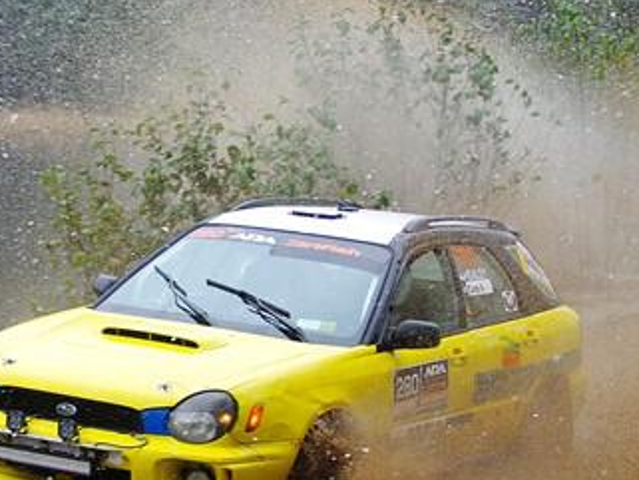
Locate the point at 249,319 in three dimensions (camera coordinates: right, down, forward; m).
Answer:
(-0.39, 0.45, 8.37)

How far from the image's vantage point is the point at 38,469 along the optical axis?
24.6 feet

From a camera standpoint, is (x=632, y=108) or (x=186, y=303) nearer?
(x=186, y=303)

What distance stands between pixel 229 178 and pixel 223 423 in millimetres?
6005

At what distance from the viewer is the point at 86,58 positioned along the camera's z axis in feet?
153

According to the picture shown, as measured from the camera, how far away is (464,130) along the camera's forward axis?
17150 mm

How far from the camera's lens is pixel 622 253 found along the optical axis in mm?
19738

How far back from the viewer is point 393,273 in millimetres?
8646

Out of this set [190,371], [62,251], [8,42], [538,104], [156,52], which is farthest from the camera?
[8,42]

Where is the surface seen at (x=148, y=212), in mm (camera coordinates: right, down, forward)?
(-1482, -240, 12874)

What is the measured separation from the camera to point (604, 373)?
13.3 m

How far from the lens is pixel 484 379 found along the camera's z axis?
9.06 m

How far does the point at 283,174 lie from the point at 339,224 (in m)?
4.53

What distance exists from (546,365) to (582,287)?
906cm

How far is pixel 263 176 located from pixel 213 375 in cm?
630

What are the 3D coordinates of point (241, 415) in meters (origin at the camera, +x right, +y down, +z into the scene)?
(-0.39, 0.88, 7.39)

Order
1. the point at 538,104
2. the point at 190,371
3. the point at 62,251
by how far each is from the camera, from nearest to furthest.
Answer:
the point at 190,371, the point at 62,251, the point at 538,104

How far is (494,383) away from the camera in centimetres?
915

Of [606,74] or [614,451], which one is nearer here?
[614,451]

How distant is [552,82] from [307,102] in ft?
15.8

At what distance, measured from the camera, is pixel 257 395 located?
24.5 ft

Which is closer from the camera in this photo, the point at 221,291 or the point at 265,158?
the point at 221,291

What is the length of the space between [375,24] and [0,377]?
365 inches
